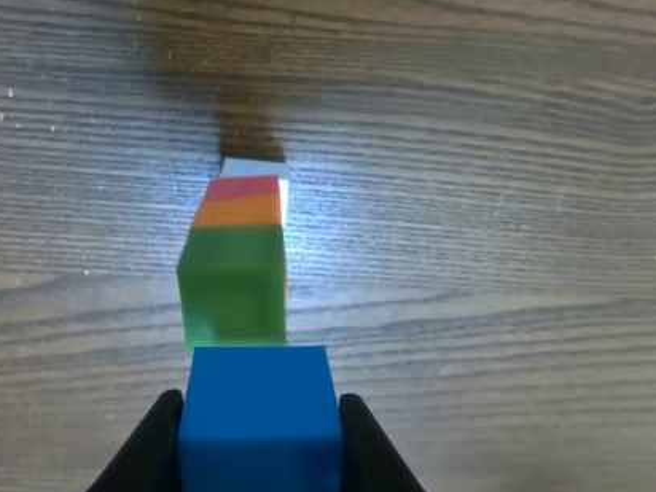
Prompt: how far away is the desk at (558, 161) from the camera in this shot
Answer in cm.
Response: 23.2

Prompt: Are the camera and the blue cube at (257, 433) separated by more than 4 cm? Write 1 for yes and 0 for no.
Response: 1

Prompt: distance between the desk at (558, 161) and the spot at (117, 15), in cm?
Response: 18.7

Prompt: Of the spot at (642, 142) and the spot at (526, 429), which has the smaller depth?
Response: spot at (642, 142)

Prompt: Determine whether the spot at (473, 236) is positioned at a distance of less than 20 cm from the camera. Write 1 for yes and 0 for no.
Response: 0

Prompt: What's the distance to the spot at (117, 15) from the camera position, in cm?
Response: 19.0

